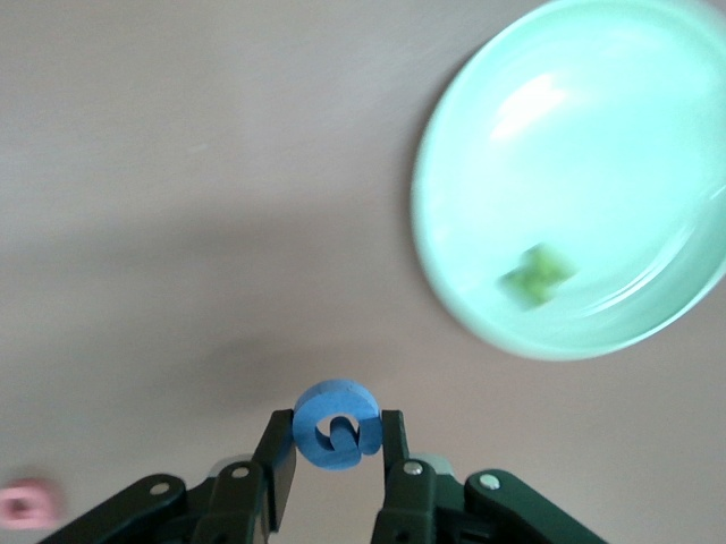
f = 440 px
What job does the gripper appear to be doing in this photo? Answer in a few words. Collecting small letter-like pieces onto a plate
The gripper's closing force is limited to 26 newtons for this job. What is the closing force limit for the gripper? The closing force limit is 26 newtons.
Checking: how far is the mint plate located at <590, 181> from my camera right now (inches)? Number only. 10.2
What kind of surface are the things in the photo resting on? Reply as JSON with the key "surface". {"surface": "plain light grey surface"}
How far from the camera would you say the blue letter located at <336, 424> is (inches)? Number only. 5.9
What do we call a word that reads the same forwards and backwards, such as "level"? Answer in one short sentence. It is called a palindrome.
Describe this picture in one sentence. A black gripper holds a round blue letter-like piece above a pale surface, with a mint plate holding a blurry green piece at the upper right and a pink piece at the lower left.
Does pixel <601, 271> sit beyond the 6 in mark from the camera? yes
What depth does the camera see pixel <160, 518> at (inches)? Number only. 4.0
